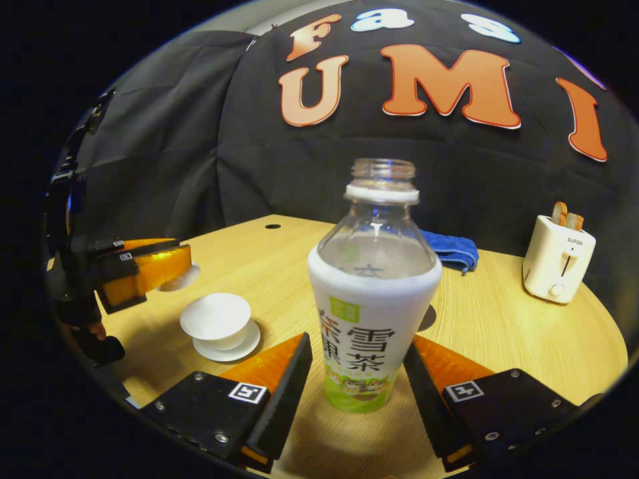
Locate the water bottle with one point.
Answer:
(372, 299)

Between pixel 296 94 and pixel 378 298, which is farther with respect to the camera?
pixel 296 94

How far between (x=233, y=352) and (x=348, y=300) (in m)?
0.208

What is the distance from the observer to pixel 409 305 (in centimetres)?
7.5

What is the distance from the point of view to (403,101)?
411mm

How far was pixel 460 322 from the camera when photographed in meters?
0.231

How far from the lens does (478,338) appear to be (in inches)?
7.63

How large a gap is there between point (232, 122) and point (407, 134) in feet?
2.375

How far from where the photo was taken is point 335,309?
0.279 ft

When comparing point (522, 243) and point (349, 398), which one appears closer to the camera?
point (349, 398)

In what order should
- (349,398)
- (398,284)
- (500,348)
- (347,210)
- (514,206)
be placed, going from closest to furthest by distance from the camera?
(398,284) < (349,398) < (500,348) < (514,206) < (347,210)

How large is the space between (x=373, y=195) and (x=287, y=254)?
432 millimetres

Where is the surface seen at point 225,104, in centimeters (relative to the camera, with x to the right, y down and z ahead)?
(-46.4, -69.1, 71.0)

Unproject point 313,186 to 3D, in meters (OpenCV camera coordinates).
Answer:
(-0.022, -0.195, 0.675)

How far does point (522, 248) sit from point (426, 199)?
323 millimetres

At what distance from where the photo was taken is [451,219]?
47.3 cm

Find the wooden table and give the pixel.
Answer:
(525, 339)

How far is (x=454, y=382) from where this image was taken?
6.3cm

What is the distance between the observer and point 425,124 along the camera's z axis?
0.411 metres
